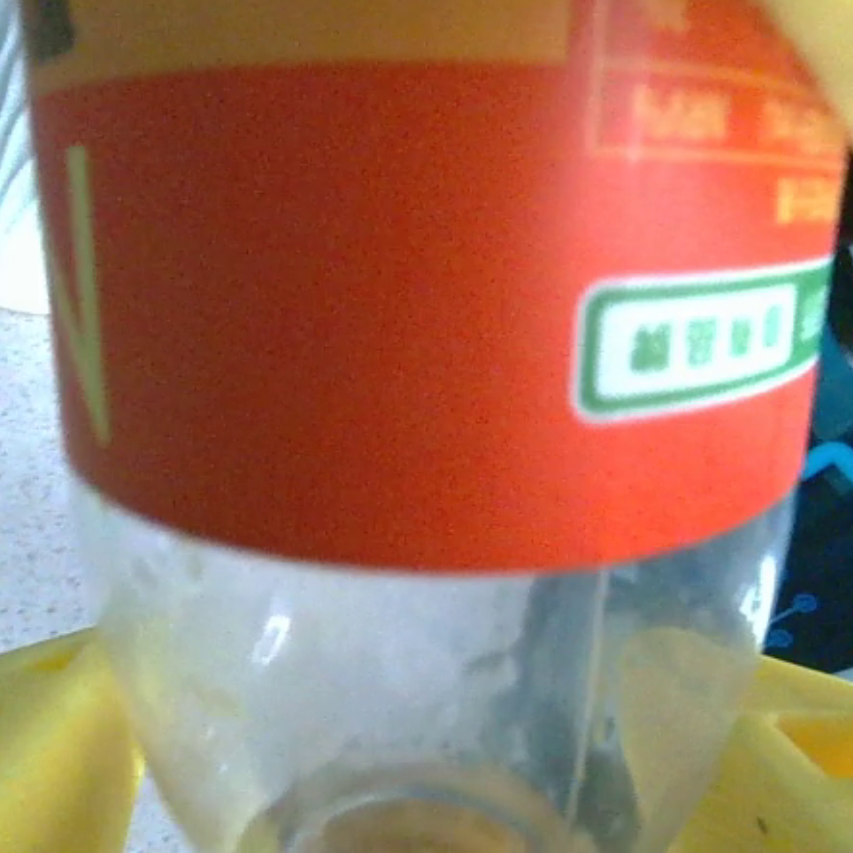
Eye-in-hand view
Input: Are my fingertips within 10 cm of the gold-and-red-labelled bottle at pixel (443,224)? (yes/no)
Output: Yes.
